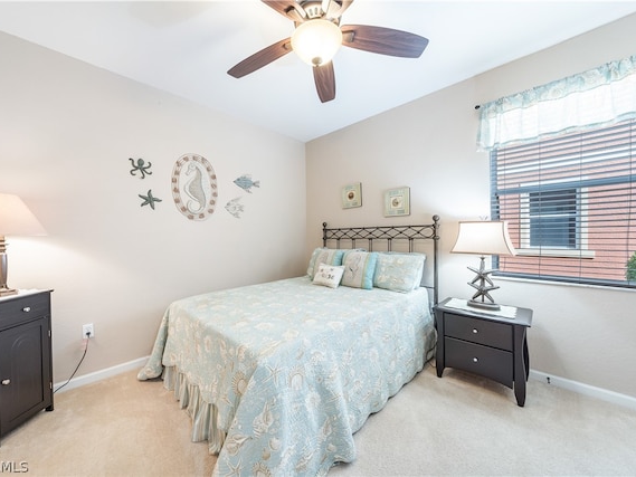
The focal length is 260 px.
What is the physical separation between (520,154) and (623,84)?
64cm

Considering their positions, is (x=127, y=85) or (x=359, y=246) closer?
(x=127, y=85)

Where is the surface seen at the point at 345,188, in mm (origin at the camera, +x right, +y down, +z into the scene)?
(355, -667, 3430)

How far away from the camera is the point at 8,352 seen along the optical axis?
1.48 meters

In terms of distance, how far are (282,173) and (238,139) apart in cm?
76

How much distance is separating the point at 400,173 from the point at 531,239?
133 cm

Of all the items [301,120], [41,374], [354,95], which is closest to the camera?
[41,374]

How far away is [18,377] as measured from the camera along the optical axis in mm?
1531

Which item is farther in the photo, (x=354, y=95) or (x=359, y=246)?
(x=359, y=246)

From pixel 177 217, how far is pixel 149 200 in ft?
0.95

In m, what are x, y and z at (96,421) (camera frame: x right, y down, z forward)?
(-1.47, 1.21, 1.64)

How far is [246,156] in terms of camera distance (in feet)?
10.4

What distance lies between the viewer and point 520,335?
6.08ft

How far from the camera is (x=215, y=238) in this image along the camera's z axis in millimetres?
2865

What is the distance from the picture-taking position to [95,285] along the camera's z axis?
209cm

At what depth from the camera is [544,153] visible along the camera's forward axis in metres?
2.19

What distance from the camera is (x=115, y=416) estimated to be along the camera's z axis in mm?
1691

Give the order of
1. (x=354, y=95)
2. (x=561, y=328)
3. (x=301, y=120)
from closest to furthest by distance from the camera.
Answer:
(x=561, y=328)
(x=354, y=95)
(x=301, y=120)

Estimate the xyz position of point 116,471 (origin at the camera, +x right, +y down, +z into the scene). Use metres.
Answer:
(-1.05, 1.22, 1.29)

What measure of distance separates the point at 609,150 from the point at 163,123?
3668 millimetres

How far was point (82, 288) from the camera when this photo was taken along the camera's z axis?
203cm

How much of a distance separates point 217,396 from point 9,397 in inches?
52.1

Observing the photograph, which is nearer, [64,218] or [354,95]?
[64,218]
